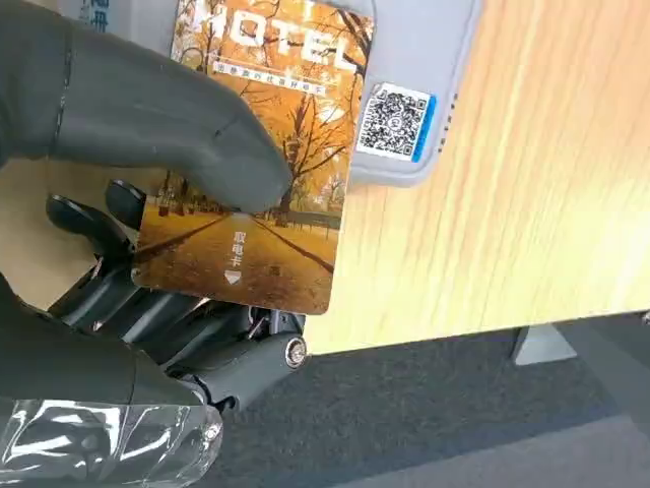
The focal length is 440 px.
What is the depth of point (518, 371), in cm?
144.1
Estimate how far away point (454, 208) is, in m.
0.189
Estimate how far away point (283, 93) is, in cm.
11.5
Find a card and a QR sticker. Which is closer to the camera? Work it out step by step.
Card: at (282, 50), depth ≈ 11.3 cm
QR sticker: at (399, 111), depth ≈ 13.6 cm
Compare the depths: 11.3 < 13.6
Closer to the camera: card
